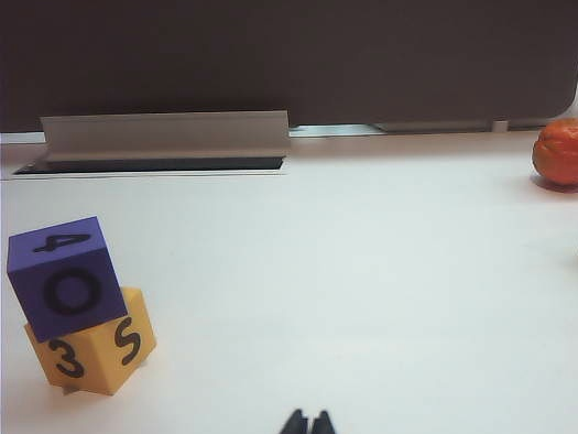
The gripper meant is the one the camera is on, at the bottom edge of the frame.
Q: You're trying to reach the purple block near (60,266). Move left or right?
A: left
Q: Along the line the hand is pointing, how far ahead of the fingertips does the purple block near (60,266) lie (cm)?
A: 16.9
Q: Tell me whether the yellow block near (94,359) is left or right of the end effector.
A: left
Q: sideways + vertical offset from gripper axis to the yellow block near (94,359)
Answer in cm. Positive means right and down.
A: -15.8, 14.7
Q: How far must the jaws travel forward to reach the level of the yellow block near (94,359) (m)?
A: 0.161
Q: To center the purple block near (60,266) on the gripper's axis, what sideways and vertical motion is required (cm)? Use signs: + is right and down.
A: -16.4, 8.2
